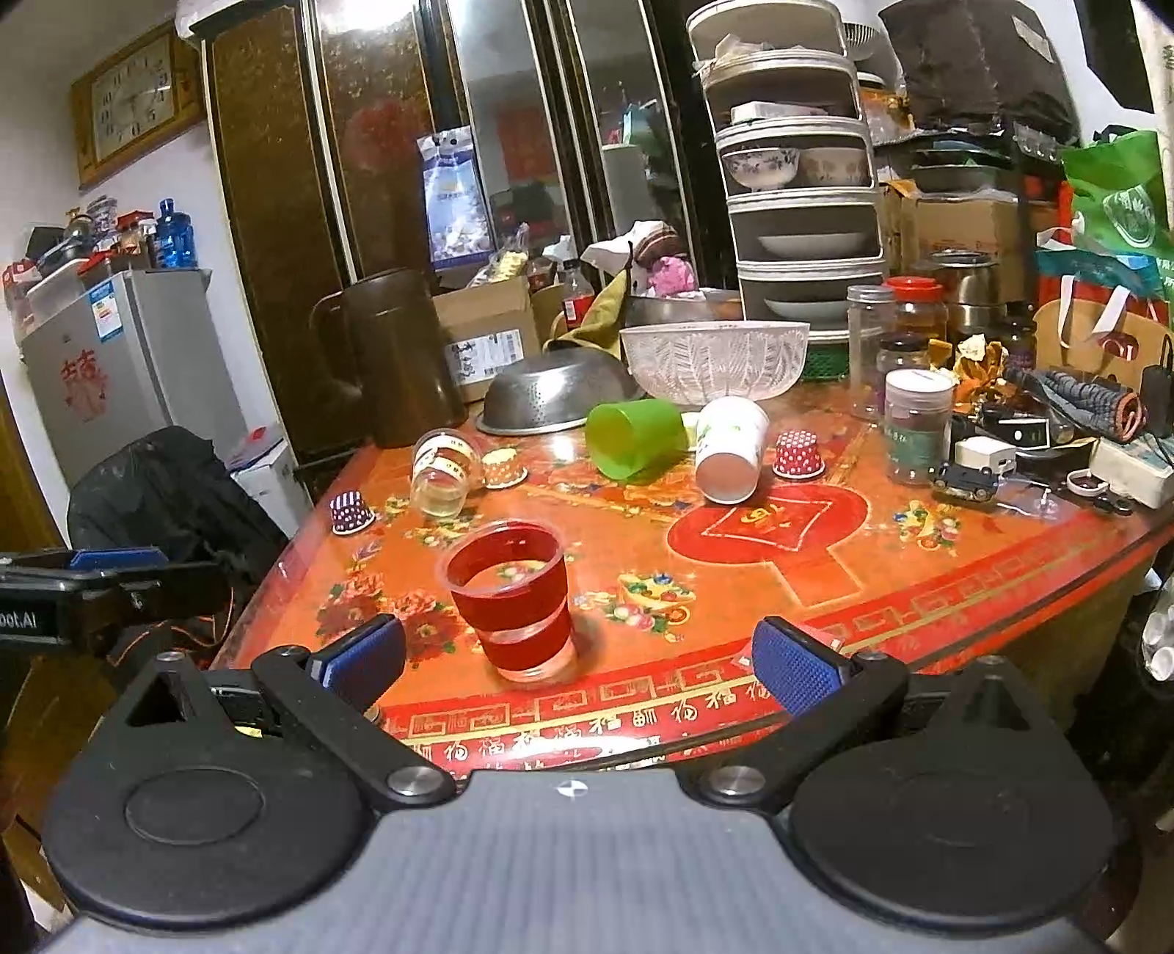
Q: Please tell me whether the red plastic cup at (519, 621) or the green cup at (633, 439) is farther from the camera.
A: green cup
Q: Judging by the image, how wide do you think the red plastic cup at (519, 621) is (inches)? Leave out the unit.
A: 2.3
Q: Measure longest side of the red plastic cup at (519, 621). I need it in inches. Leave out the unit.
A: 3.8
Q: What width must the gripper clear to close on the white printed paper cup at (731, 425) (inches)? Leave out the unit.
A: 2.1
